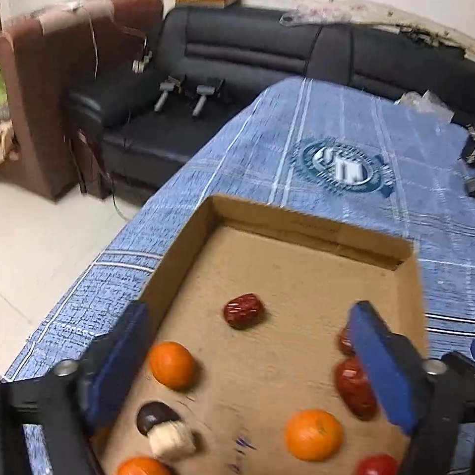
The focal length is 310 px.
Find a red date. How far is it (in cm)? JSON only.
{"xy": [245, 311], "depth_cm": 21.5}
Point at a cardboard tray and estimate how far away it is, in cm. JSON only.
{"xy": [317, 225], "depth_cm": 27.4}
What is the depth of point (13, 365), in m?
0.168
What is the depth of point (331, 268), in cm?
27.3
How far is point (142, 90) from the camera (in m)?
1.203
